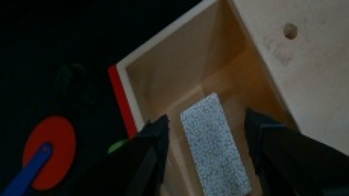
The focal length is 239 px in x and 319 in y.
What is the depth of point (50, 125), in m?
0.259
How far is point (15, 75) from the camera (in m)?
0.288
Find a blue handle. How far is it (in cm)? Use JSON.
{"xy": [23, 183], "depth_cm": 23.7}
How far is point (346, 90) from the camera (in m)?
0.136
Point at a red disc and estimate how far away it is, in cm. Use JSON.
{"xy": [53, 146], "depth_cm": 25.2}
